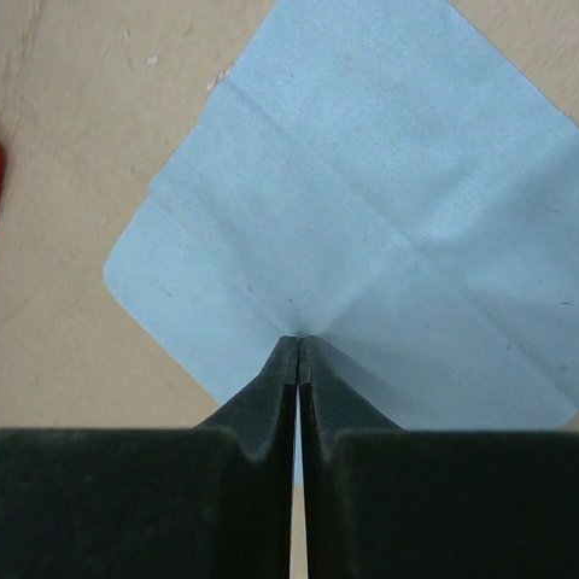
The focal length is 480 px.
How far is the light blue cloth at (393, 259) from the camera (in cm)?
13.8
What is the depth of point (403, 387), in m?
0.150
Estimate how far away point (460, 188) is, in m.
0.124
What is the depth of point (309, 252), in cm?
14.4
